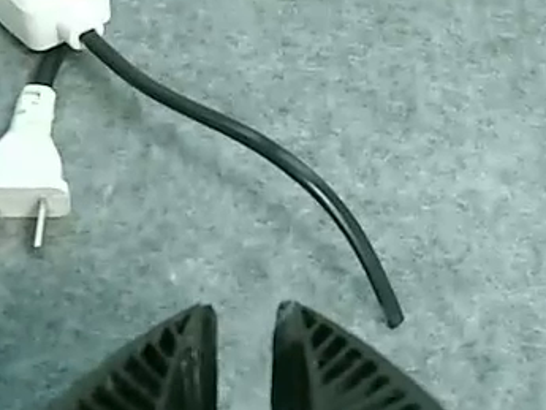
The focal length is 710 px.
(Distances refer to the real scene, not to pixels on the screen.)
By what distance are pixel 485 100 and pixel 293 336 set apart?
15.4 cm

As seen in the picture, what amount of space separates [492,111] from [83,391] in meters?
0.181

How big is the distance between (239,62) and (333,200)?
0.227 feet

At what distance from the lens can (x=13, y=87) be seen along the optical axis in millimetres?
207

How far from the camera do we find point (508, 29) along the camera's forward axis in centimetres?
26.3

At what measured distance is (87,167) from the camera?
198 millimetres

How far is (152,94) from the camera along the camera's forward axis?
0.191 metres

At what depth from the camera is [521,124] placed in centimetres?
23.9

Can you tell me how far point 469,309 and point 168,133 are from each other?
9.9 cm

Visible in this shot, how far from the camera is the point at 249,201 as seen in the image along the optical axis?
202 millimetres

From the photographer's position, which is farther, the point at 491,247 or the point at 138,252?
the point at 491,247

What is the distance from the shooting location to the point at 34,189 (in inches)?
7.06

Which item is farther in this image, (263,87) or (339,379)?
(263,87)

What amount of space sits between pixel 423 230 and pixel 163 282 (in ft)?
0.254

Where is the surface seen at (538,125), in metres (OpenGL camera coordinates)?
(0.090, 0.027, -0.240)

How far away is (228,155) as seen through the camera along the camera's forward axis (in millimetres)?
208

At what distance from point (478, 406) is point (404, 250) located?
4.6 cm

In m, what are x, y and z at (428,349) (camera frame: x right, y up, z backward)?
(0.041, -0.038, -0.191)

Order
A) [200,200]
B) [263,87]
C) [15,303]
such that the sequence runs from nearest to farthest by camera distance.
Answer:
[15,303]
[200,200]
[263,87]

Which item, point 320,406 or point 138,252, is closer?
point 320,406

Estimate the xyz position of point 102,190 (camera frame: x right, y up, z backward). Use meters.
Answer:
(-0.047, 0.004, -0.195)

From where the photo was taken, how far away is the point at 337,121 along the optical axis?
224 millimetres

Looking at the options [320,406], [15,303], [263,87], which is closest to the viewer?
[320,406]
